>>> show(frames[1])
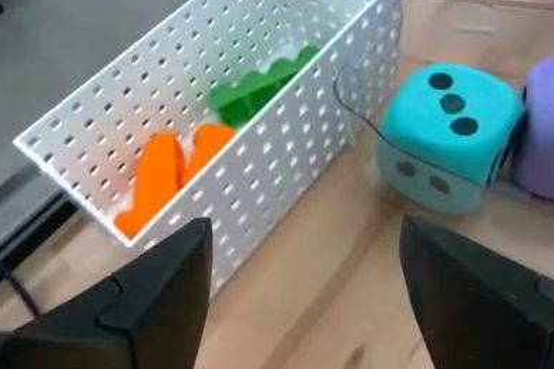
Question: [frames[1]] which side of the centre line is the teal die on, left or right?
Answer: right

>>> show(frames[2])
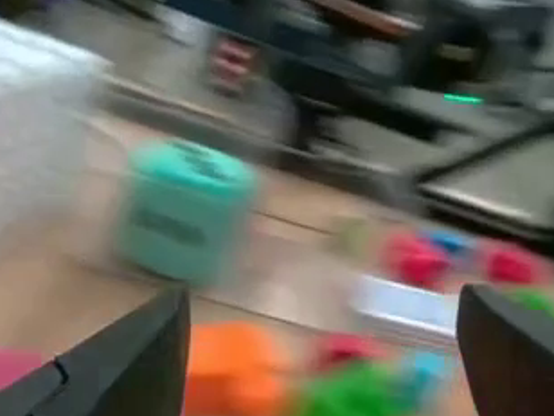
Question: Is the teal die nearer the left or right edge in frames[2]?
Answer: left

